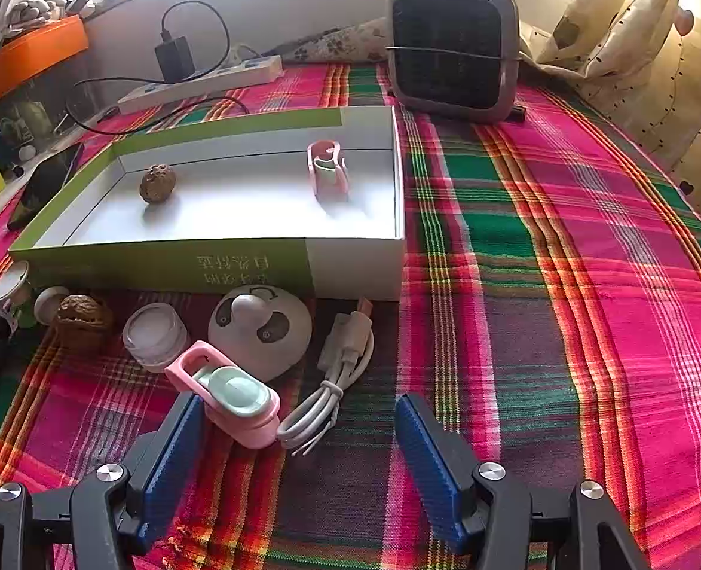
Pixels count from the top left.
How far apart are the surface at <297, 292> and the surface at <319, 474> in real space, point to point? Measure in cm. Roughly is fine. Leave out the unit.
8

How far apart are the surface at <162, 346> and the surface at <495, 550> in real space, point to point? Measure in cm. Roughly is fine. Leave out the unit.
13

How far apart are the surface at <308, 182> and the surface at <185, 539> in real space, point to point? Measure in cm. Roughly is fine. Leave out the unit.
21

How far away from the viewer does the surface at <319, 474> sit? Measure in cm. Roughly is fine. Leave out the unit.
11

